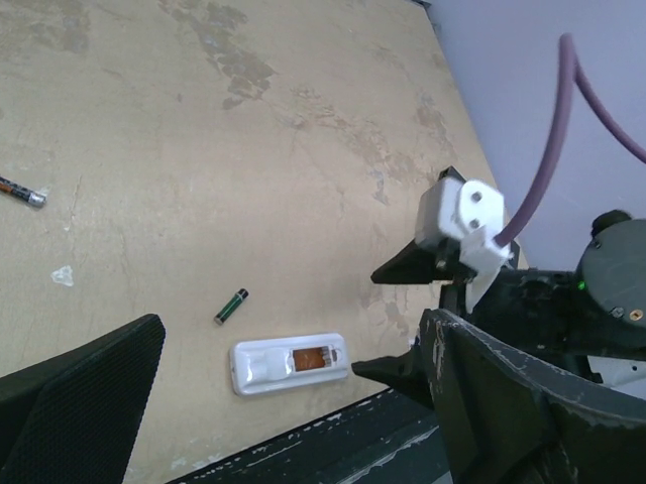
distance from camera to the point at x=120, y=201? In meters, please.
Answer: The depth is 0.40 m.
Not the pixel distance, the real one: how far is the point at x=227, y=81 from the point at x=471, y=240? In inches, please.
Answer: Best guess: 16 in.
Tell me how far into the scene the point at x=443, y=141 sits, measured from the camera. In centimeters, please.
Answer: Looks like 80 cm.
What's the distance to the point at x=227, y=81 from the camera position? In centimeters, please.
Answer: Looks like 53 cm.
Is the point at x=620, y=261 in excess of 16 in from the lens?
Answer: No
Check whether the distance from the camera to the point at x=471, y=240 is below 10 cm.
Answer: No
